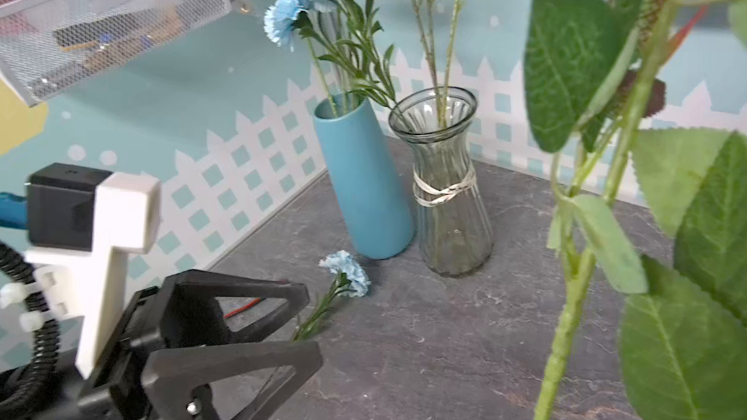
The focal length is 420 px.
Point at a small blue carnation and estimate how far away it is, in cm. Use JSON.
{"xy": [340, 262], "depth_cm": 56.4}
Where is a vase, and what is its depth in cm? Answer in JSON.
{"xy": [455, 240], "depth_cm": 53.8}
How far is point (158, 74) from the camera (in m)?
0.622
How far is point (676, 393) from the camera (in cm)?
10.9
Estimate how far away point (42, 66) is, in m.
0.413
